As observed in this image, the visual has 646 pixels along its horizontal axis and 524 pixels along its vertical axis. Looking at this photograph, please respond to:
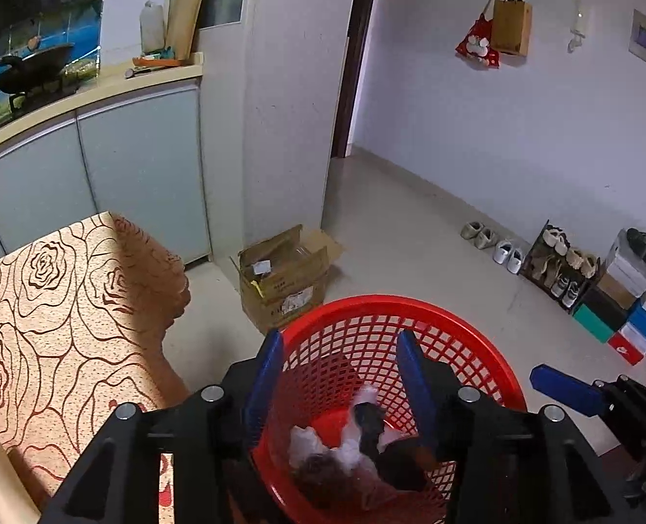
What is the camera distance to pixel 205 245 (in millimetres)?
1121

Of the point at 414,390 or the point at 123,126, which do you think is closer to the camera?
the point at 414,390

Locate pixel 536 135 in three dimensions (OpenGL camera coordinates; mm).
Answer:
(1123, 681, -1193)

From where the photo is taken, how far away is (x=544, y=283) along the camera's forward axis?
126.5cm

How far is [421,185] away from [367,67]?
3.102 ft

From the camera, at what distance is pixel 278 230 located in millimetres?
960

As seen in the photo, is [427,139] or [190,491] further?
[427,139]

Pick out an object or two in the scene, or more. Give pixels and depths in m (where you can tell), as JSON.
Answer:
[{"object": "open cardboard box", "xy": [285, 276], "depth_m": 0.862}, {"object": "rose-patterned cloth", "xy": [46, 306]}, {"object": "red mesh basket", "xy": [386, 304]}]

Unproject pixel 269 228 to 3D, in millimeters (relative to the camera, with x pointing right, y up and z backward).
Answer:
(-168, 106, -926)

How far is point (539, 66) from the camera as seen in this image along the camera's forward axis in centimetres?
99.2

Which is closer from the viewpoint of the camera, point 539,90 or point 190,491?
point 190,491

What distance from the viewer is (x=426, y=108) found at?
5.350 ft

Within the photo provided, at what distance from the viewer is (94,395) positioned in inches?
5.53

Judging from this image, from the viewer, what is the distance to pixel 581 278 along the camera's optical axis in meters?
1.10

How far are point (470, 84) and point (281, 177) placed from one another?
4.375 feet

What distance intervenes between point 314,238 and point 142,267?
703 millimetres

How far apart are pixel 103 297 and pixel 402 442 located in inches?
11.18

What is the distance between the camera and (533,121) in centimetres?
116.6
